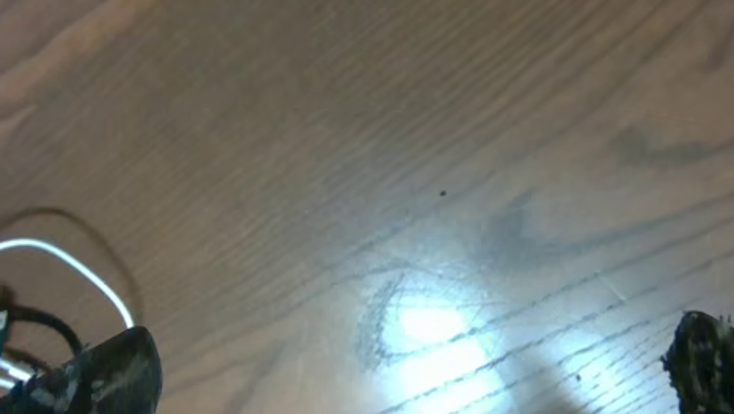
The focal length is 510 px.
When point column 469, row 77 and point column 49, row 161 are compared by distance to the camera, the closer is point column 469, row 77.
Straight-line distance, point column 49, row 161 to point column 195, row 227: 9 cm.
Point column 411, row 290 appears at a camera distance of 27 cm.
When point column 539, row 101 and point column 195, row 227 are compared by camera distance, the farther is point column 195, row 227.
